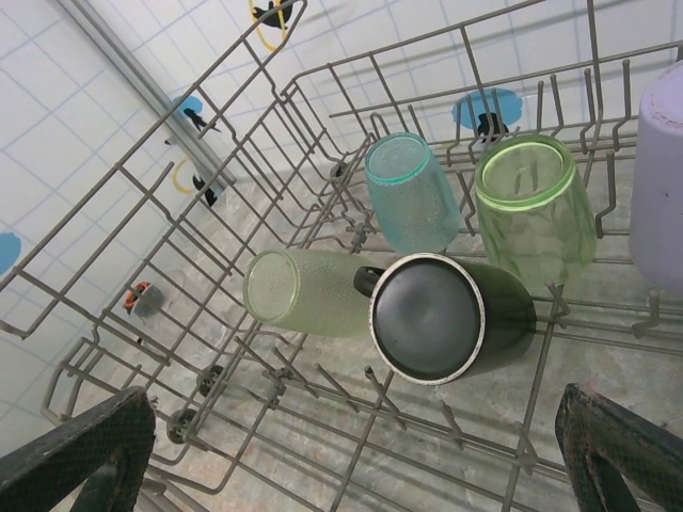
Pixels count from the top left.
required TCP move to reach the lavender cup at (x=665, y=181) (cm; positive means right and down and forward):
16, -1, 14
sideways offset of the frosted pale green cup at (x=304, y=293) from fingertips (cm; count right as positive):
-3
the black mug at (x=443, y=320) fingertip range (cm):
16
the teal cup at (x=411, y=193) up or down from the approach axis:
down
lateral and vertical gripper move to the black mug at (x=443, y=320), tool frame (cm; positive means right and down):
5, 7
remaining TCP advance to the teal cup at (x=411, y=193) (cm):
25
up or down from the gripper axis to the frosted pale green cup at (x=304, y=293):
down
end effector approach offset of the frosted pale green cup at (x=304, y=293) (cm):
19
